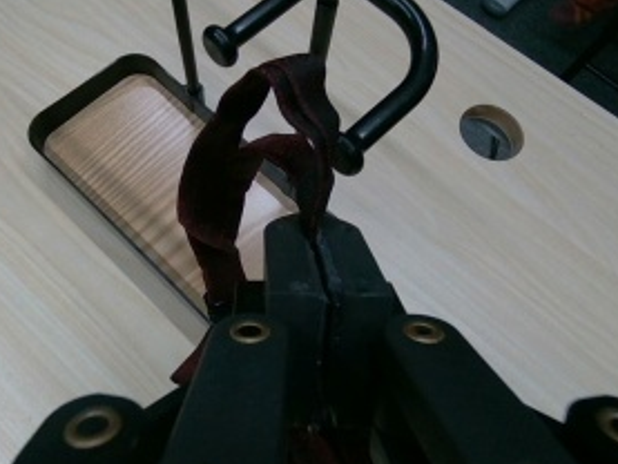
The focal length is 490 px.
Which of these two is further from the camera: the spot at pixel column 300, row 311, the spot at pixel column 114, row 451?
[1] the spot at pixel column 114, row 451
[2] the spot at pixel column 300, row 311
2
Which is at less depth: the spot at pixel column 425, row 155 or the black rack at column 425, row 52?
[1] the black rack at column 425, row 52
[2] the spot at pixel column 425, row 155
1
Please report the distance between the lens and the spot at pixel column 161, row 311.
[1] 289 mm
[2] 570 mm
1
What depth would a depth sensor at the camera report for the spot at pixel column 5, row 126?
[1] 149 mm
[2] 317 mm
2
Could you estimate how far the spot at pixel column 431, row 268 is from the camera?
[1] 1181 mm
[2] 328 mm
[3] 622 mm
2
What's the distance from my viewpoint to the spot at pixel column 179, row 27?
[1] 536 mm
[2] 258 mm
2
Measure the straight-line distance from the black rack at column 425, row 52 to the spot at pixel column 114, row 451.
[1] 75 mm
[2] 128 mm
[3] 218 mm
2
